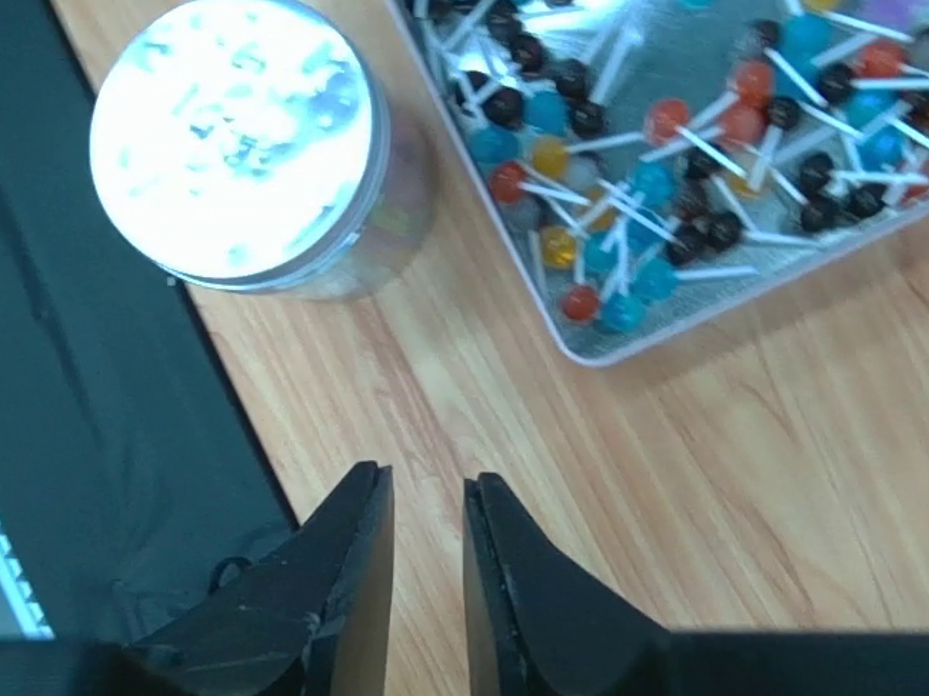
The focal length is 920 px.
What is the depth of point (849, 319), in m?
0.334
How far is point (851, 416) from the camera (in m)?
0.337
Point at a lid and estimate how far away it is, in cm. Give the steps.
Pixel: (235, 97)
Opposite edges: (128, 239), (336, 31)
Size in the image = √((336 - 128)² + (239 - 31)²) = 294 px
Actual size ≈ 8.2 cm
Depth = focal length × actual size / size in the image = 920 × 8.2 / 294 = 25.7 cm
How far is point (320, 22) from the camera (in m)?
0.256
